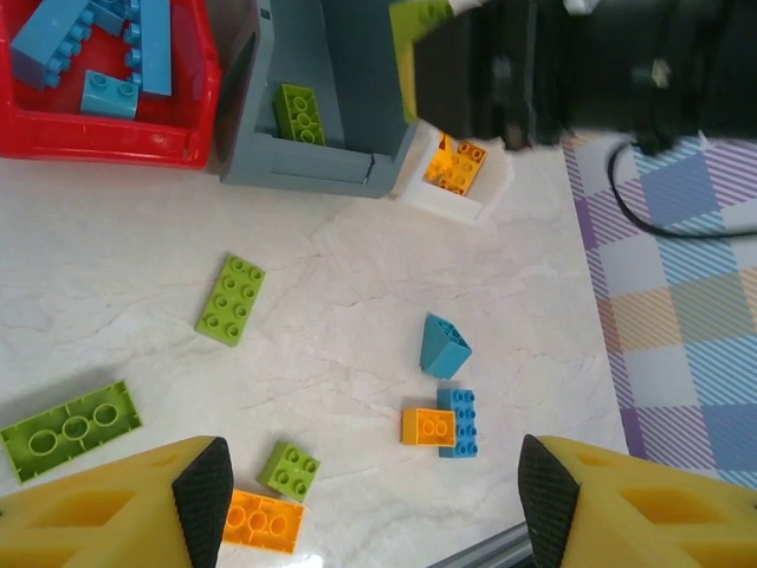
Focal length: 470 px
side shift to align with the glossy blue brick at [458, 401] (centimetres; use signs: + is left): -8.3
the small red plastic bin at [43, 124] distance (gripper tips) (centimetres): 28.7
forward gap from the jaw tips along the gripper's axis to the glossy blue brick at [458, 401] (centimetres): 28.3
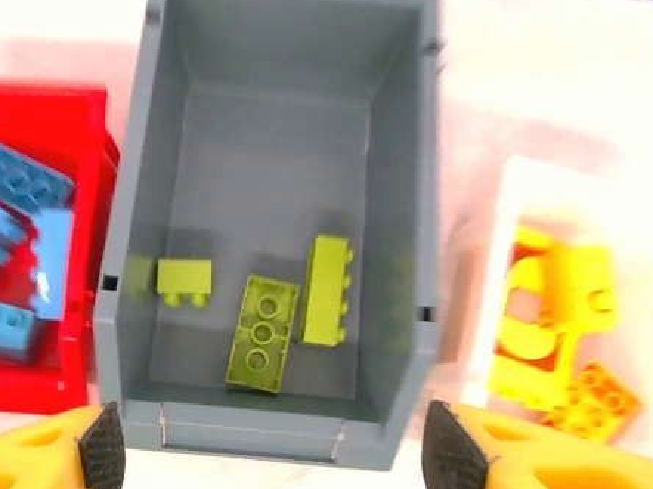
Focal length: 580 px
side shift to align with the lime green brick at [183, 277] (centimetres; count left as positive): 4.9
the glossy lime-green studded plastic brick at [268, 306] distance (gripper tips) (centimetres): 26.2
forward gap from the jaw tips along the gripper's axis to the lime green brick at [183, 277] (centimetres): 22.1
